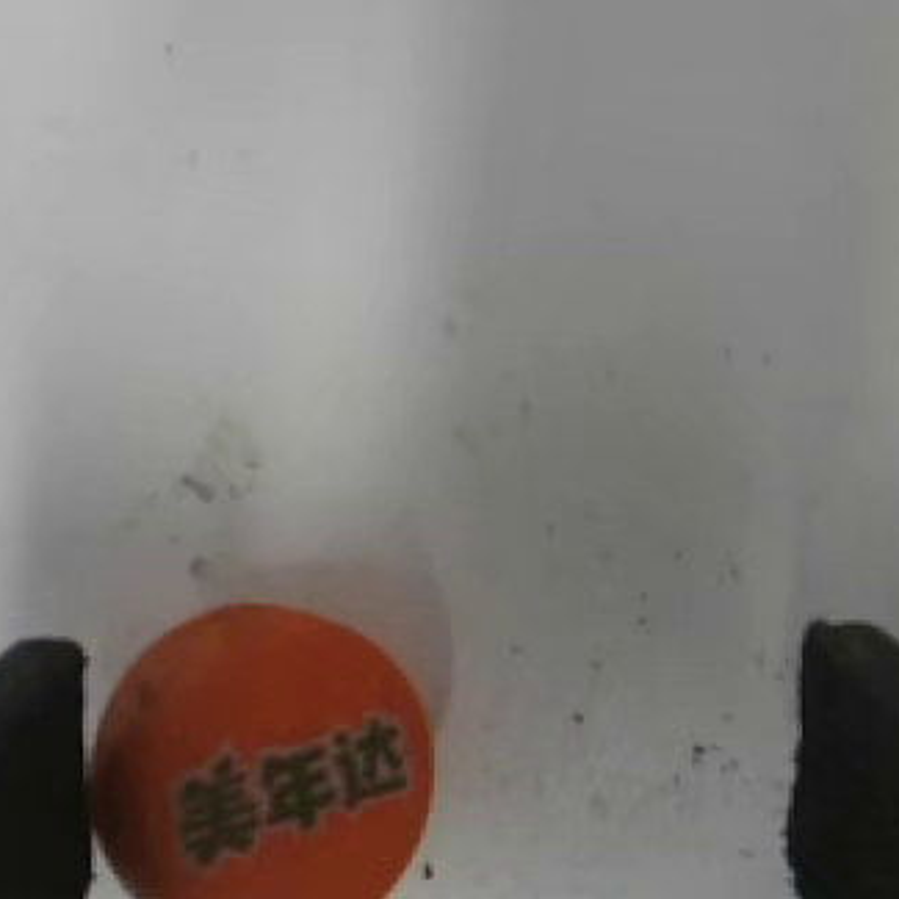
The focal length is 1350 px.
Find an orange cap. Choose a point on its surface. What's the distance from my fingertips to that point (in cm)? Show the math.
Where the fingertips would meet: at (444, 739), depth ≈ 12.1 cm
Orange cap: at (264, 759), depth ≈ 11.7 cm
Forward = object depth − fingertip depth = 11.7 − 12.1 = -0.4 cm
Right of the fingertips ≈ -1.6 cm
Down from the fingertips ≈ 0.1 cm
Total distance = √(forward² + right² + down²) = √((-0.4)² + (-1.6)² + 0.1²) = 1.7 cm
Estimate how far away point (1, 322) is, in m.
0.132
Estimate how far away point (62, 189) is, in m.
0.131
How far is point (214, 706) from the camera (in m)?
0.118
